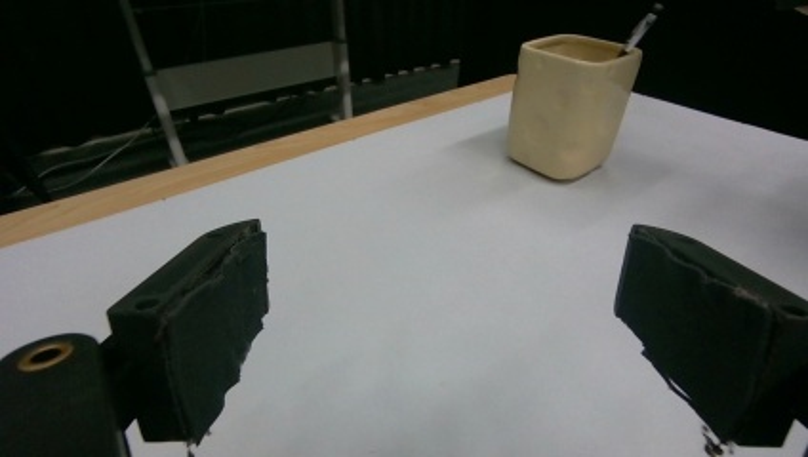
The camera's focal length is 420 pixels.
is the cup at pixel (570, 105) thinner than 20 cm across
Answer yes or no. Yes.
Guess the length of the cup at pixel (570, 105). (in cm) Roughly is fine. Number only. 14
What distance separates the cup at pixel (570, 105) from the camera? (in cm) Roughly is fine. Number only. 34
